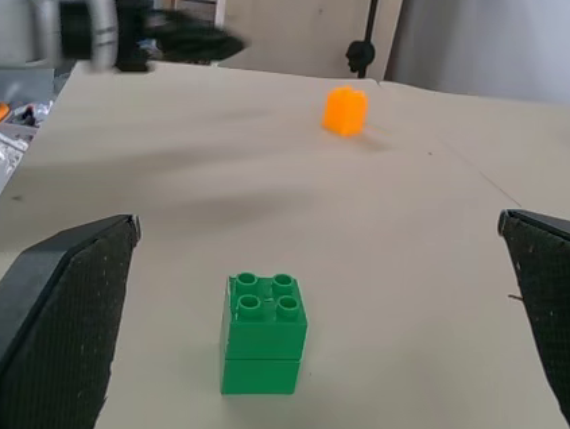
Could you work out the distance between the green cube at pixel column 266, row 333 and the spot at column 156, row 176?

21 cm.

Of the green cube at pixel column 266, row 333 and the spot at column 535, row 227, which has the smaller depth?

The spot at column 535, row 227.

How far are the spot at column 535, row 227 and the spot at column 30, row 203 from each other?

32 cm.

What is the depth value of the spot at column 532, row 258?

9 cm.

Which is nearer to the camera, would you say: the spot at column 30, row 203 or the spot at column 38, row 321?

The spot at column 38, row 321.

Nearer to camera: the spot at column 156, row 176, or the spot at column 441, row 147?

The spot at column 156, row 176.

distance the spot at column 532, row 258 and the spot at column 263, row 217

27 cm.

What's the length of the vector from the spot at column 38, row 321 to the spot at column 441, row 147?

53 cm.

